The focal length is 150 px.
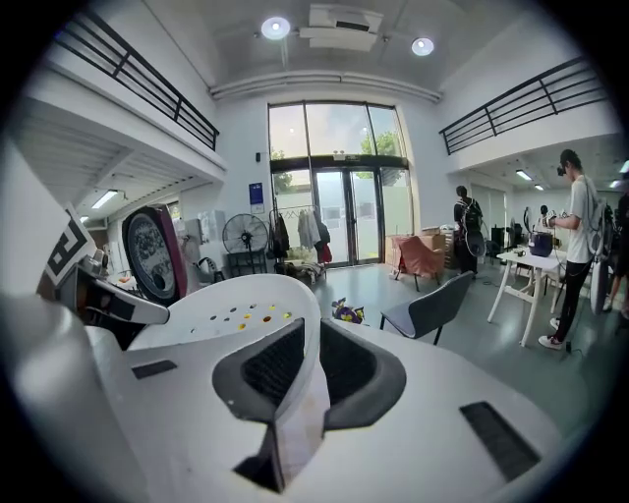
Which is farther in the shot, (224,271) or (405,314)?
(224,271)

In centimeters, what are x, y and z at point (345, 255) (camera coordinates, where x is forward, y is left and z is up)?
(351.8, -75.0, -15.6)

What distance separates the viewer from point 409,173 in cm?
327.8

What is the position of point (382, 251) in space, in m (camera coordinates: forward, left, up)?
(3.522, -1.713, -0.064)

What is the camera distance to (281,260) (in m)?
3.056

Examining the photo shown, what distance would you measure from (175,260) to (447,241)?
3.941 m

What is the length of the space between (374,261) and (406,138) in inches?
134.42

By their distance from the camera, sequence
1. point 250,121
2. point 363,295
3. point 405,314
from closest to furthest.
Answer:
point 405,314 < point 363,295 < point 250,121

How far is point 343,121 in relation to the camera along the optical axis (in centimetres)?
304.0

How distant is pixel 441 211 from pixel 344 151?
117.71 inches

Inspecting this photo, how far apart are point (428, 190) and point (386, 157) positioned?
1.369m

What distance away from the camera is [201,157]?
2012 mm

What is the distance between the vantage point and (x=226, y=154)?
276.8 cm

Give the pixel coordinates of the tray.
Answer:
[231,315]

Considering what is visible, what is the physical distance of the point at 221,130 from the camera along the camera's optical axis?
264.9 cm

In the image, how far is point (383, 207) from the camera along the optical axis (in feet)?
11.159

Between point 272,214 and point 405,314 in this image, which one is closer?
point 405,314

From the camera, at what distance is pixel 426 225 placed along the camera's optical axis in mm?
3243
